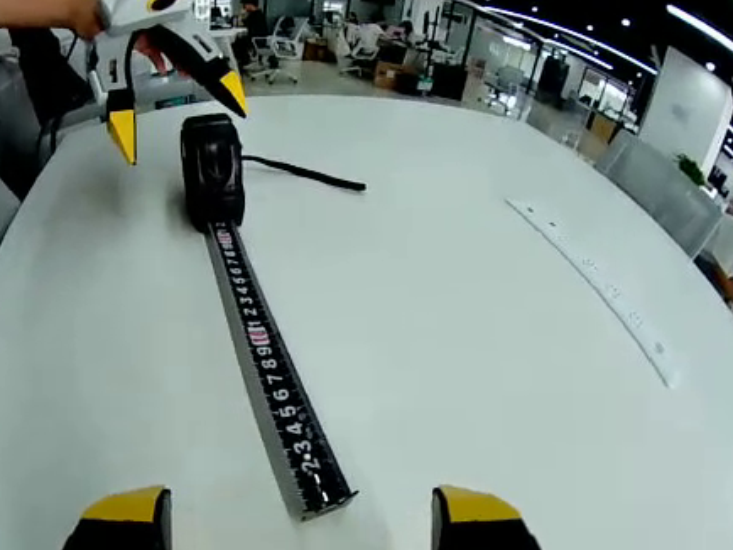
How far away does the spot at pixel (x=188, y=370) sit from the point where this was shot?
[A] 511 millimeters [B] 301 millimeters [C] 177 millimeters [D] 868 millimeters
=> C
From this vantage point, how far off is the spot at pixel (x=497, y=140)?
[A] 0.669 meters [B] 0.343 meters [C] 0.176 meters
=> A
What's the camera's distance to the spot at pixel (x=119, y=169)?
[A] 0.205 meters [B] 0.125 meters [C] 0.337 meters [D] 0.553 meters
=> C
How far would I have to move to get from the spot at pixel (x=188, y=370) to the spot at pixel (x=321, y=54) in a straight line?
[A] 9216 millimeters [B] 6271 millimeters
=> B
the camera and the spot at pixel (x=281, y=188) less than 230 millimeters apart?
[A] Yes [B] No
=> B
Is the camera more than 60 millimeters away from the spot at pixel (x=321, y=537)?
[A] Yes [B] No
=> A
